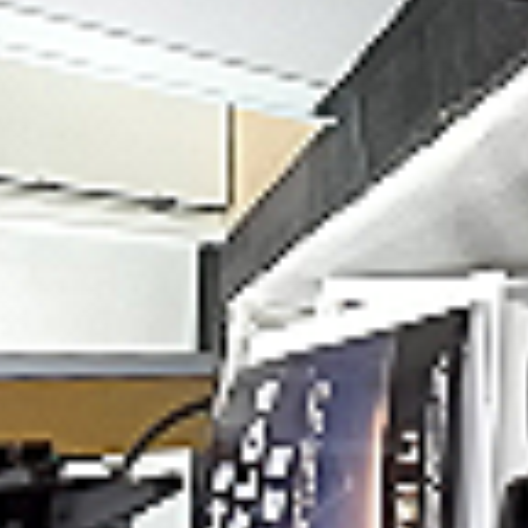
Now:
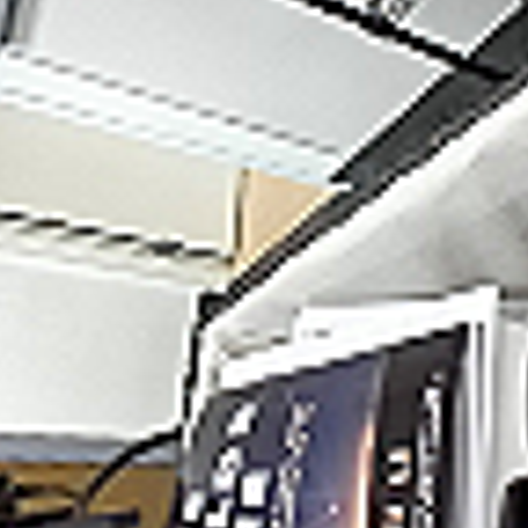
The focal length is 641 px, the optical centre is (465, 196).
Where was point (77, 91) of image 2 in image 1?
[54, 36]
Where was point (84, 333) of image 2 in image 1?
[89, 291]
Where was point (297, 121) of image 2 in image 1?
[280, 53]
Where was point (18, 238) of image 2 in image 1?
[12, 203]
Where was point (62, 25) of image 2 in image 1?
out of view
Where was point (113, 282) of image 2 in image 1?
[112, 242]
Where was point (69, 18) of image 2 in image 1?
out of view
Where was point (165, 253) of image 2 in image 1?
[159, 209]
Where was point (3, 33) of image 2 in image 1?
out of view
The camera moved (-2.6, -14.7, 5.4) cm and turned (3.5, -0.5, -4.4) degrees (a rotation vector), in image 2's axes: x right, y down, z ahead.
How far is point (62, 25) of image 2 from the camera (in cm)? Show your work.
In image 1: out of view, so can't triangulate
Estimated depth ≈ 166.1 cm
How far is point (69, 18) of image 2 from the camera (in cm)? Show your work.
In image 1: out of view, so can't triangulate
Estimated depth ≈ 164.3 cm
